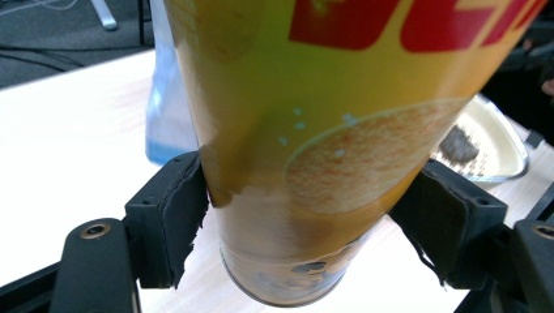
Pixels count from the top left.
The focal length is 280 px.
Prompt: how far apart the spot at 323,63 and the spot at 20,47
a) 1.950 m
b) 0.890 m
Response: a)

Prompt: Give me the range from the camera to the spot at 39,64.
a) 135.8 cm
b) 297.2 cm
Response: a)

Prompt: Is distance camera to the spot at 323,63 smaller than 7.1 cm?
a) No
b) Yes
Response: b)

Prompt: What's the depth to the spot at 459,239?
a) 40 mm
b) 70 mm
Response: b)

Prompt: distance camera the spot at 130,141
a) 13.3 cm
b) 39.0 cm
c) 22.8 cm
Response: b)

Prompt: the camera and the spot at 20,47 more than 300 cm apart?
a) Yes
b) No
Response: b)

